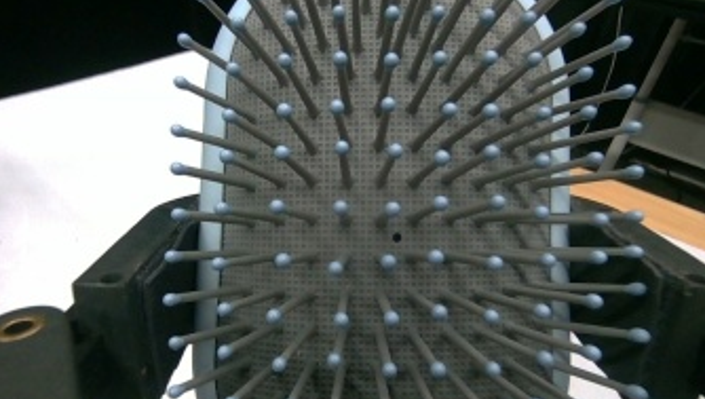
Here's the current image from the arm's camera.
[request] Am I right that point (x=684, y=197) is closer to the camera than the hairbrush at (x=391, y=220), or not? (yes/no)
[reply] No.
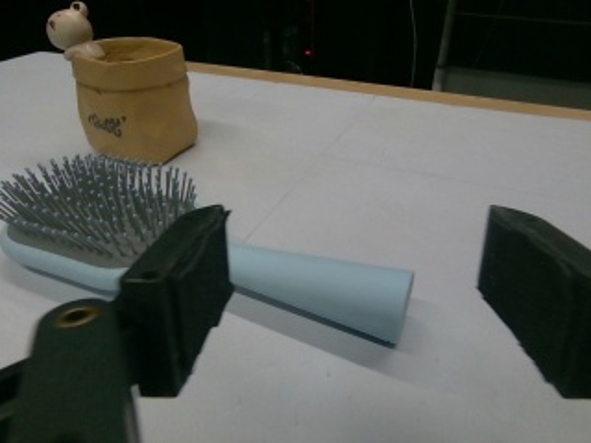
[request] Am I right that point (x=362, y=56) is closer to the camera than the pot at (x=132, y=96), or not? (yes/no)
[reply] No.
